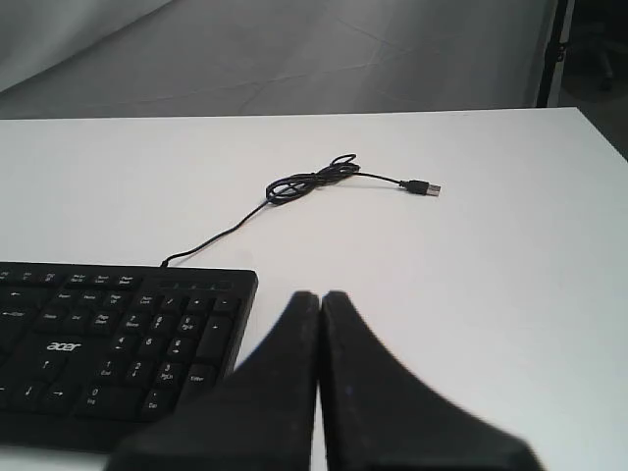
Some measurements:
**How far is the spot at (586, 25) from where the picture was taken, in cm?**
223 cm.

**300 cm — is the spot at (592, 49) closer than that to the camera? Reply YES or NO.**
YES.

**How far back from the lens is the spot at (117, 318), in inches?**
13 in.

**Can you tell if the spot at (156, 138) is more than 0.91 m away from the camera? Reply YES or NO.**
NO.

